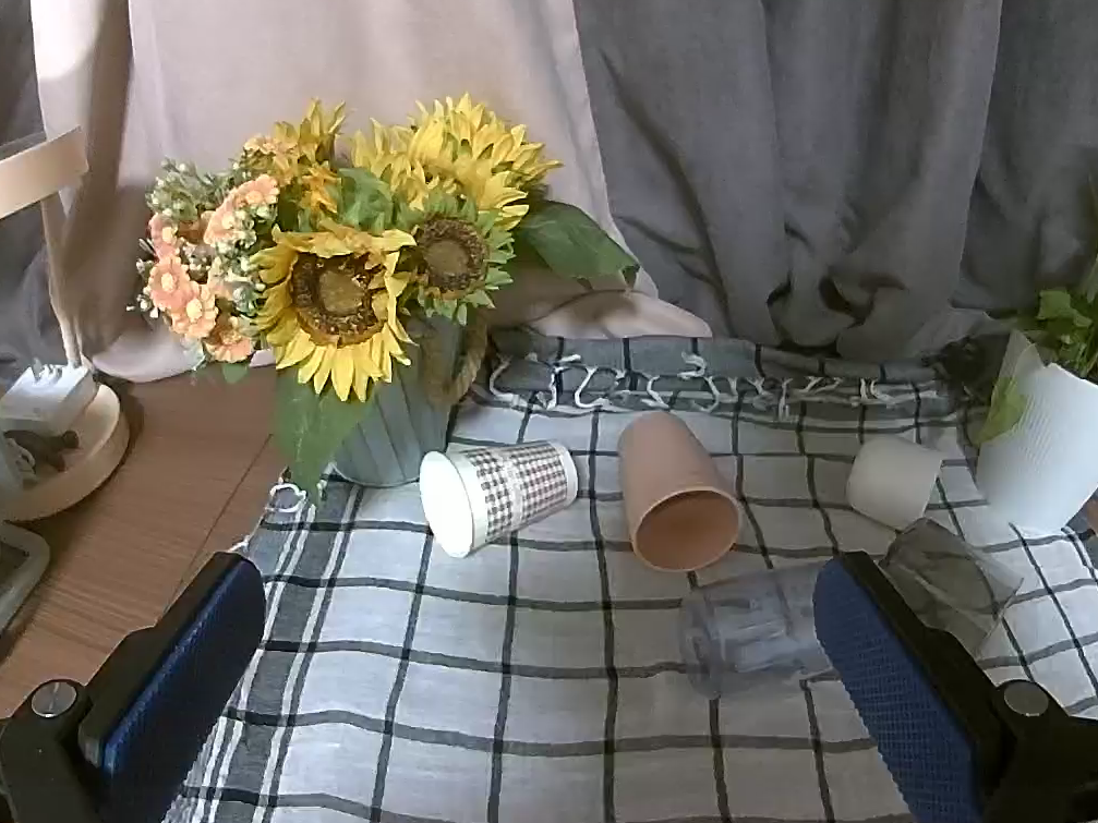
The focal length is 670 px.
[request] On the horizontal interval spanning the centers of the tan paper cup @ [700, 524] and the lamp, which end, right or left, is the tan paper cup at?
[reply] right
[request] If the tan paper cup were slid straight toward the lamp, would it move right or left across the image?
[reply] left
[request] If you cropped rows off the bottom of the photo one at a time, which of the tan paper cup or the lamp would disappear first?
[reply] the tan paper cup
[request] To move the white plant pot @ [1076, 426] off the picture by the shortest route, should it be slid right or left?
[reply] right
